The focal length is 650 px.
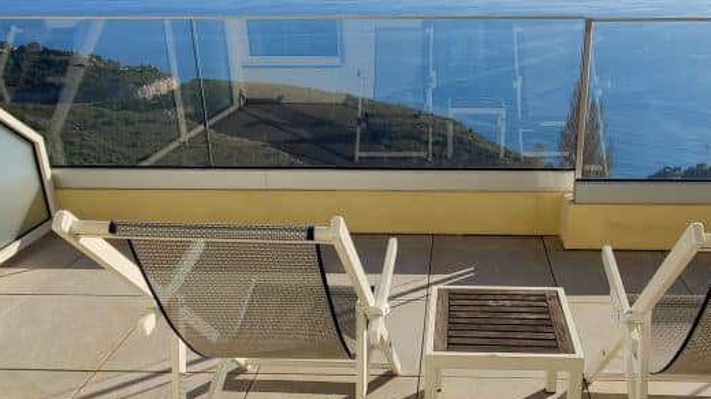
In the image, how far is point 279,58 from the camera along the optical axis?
414 centimetres

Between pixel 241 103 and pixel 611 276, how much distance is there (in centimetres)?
287

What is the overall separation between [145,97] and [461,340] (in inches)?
120

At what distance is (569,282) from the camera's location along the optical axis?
3387 millimetres

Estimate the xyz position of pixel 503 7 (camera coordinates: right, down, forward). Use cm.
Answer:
(99, -127, 433)

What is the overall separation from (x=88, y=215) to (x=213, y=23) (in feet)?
4.84

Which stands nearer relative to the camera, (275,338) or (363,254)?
(275,338)

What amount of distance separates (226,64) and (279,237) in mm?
2983

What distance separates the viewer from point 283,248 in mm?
1537

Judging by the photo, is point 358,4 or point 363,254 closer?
point 363,254

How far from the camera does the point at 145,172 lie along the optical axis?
4443 mm

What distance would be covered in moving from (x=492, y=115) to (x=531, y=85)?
296mm

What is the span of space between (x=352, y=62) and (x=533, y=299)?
2.21 m

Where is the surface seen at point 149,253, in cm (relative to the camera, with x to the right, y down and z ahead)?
(-47, 13, 159)

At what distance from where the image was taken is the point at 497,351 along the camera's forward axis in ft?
6.56

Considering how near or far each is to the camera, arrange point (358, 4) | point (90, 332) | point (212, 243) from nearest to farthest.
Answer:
point (212, 243), point (90, 332), point (358, 4)

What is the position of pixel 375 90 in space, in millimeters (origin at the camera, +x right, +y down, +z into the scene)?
(138, -671, 4147)

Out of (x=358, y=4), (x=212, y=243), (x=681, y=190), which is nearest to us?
(x=212, y=243)

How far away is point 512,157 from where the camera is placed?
13.3ft

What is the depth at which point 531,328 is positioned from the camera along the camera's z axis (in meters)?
2.17

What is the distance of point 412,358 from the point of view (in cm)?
274

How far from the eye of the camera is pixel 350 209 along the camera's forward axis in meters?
4.22

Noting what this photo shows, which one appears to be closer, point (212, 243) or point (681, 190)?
point (212, 243)
